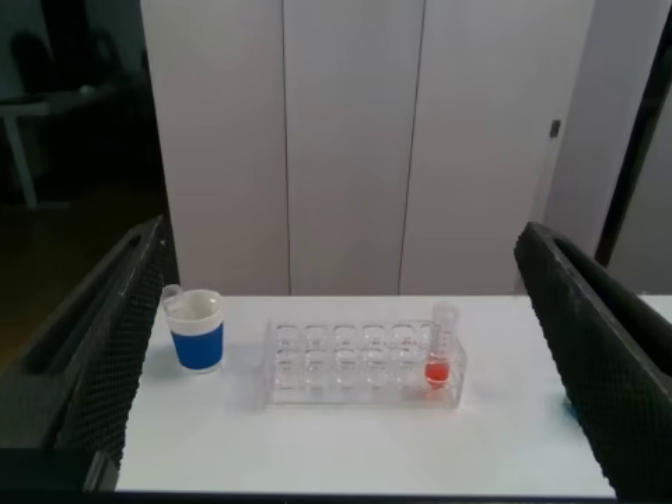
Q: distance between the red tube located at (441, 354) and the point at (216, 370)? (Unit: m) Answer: 0.294 metres.
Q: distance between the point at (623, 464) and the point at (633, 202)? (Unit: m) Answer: 2.008 metres.
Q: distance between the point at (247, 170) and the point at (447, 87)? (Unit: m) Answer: 0.639 metres.
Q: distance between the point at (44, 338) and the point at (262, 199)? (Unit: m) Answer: 1.426 metres.
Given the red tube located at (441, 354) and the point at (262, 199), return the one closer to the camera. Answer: The red tube located at (441, 354).
